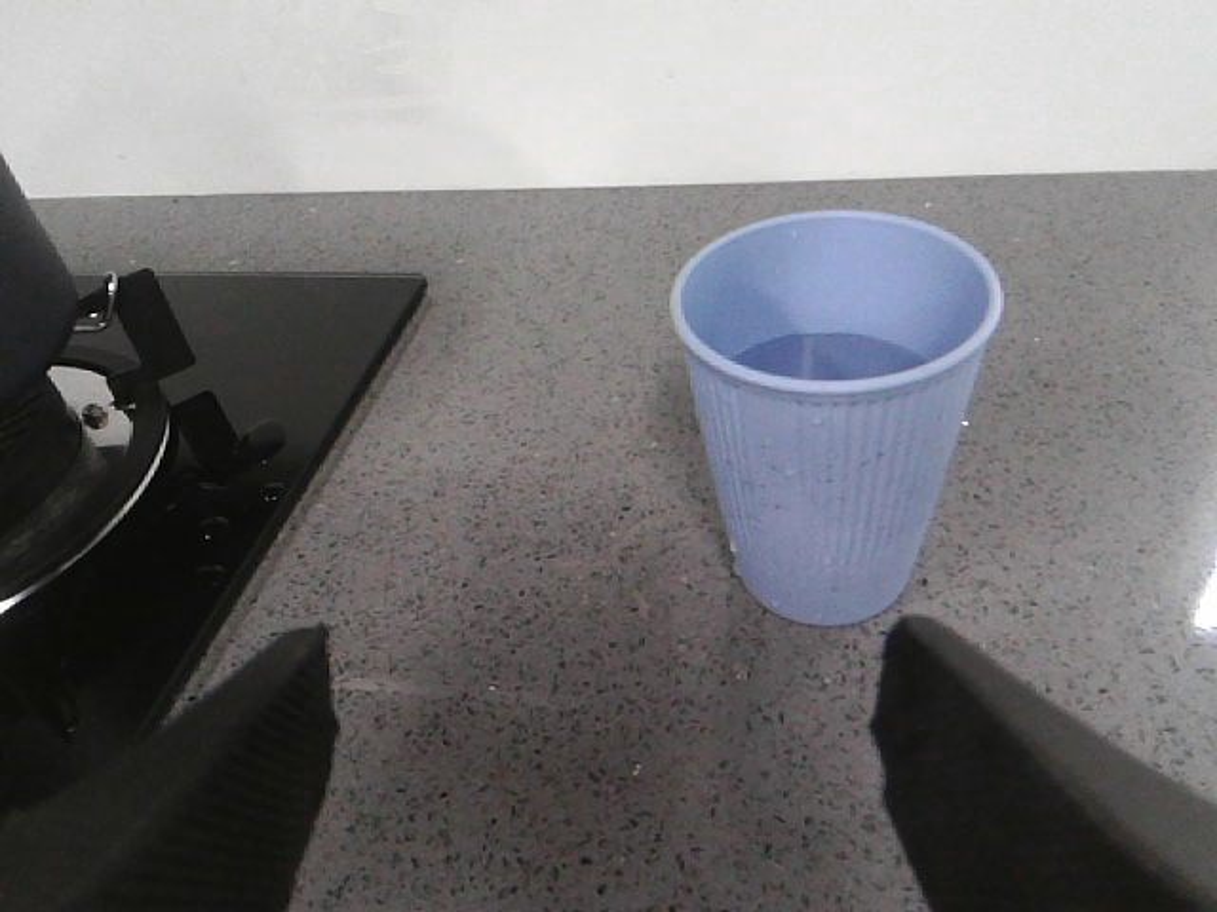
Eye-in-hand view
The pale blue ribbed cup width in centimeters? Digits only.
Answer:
7.2
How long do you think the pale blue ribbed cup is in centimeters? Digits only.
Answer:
11.6
